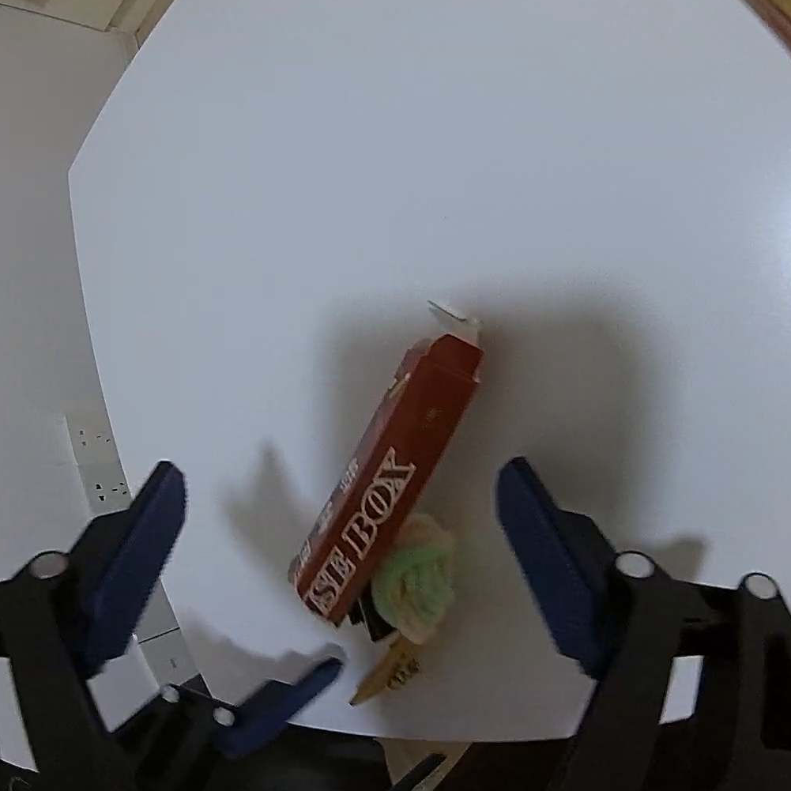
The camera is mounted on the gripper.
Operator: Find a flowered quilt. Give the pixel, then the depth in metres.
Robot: I don't see the flowered quilt anywhere in the frame.
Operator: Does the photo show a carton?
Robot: yes
